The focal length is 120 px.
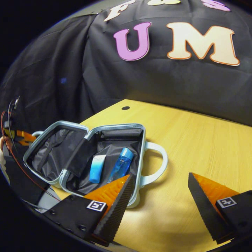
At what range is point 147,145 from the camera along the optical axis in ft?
1.166

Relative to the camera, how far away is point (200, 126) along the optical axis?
448 millimetres

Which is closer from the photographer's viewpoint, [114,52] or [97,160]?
[97,160]

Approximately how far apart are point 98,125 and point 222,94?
2.289ft

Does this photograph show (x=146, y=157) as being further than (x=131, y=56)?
No

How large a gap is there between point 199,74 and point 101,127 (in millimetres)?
541

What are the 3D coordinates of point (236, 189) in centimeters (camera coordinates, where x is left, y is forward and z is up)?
(-29.4, 15.2, -21.4)

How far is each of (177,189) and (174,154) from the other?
5.86 inches

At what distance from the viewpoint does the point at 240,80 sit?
0.903ft

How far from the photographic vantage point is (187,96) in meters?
0.531

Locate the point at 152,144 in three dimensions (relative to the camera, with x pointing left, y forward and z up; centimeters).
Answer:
(-8.3, 34.8, -6.8)

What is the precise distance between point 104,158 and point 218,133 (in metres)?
0.488

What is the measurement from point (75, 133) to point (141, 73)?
53.4 centimetres

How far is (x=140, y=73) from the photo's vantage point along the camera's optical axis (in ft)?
2.093

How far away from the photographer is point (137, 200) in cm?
20.9

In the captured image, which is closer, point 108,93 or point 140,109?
point 140,109

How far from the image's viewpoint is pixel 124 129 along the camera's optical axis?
43.7 cm

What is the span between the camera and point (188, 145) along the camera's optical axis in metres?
0.369

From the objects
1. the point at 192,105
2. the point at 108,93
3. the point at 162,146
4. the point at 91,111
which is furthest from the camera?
the point at 91,111

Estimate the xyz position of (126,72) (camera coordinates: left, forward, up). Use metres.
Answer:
(0.019, 0.699, 0.414)

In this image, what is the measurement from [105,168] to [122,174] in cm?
7.2

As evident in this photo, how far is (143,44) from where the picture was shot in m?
0.503

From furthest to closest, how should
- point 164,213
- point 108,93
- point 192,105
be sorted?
point 108,93 → point 192,105 → point 164,213
